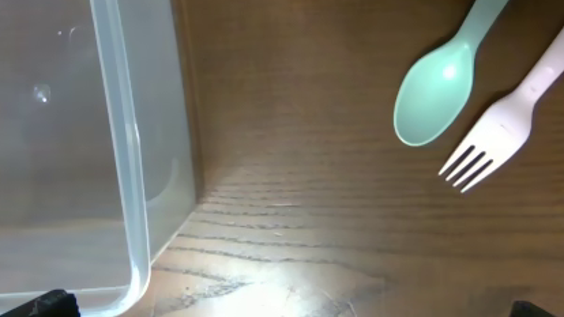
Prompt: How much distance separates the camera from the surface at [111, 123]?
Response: Approx. 25.7 centimetres

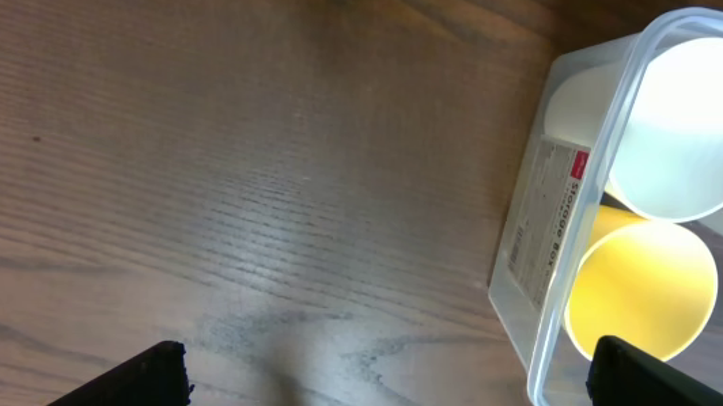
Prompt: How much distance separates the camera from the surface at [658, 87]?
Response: Approx. 18.1 centimetres

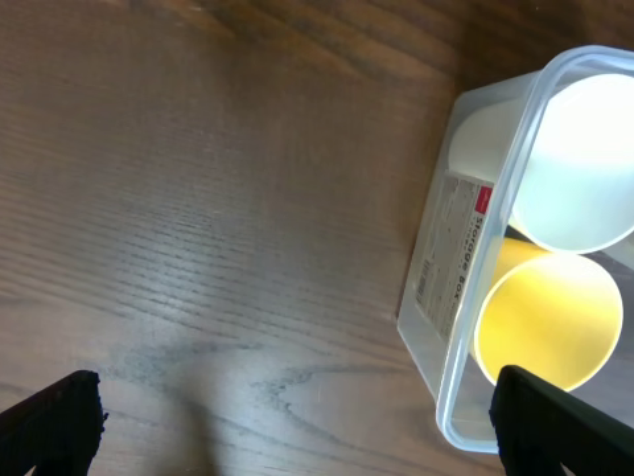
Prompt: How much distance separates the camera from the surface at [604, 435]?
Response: Approx. 6.6 centimetres

